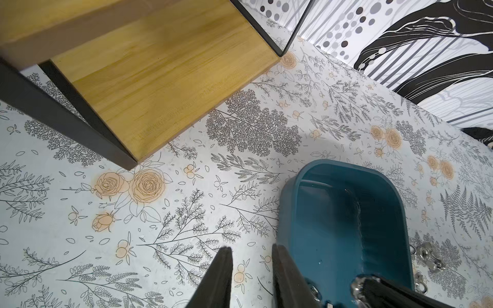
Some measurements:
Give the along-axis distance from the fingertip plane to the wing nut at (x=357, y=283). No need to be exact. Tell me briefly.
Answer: 4 cm or so.
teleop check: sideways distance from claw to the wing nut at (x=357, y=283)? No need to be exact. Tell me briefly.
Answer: 11 cm right, roughly.
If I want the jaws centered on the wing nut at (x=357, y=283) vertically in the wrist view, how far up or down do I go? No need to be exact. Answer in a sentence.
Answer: Offset is 9 cm down.
